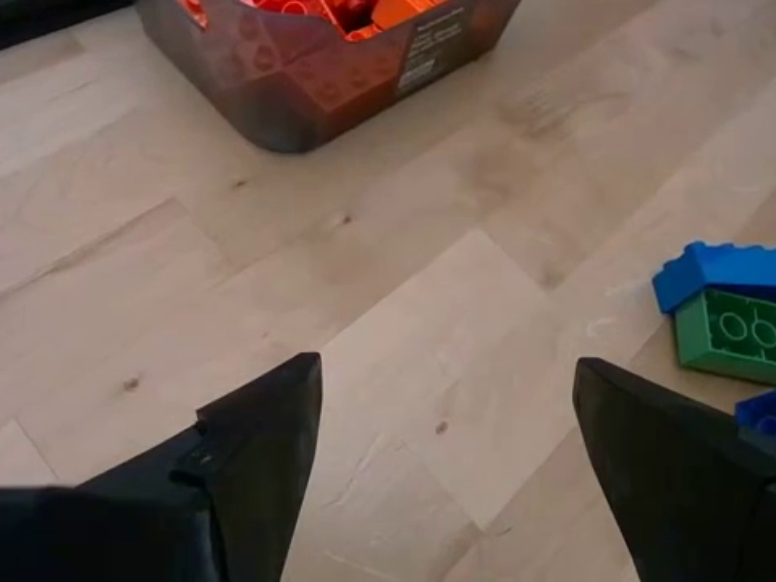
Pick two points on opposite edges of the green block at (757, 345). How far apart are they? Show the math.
True span ≈ 3.7 cm
Edge pixels: (750, 379), (766, 303)
Span in pixels = √((766 - 750)² + (379 - 303)²) = 78 px
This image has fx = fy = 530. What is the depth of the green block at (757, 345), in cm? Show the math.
Distance from the camera = focal length × true span / span in pixels = 530 × 3.7 / 78 = 25.1 cm
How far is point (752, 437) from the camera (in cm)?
7.0
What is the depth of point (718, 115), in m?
0.333
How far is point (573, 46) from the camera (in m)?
0.335
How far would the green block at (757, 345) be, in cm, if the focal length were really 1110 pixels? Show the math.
Distance from the camera = focal length × true span / span in pixels = 1110 × 3.7 / 78 = 52.7 cm
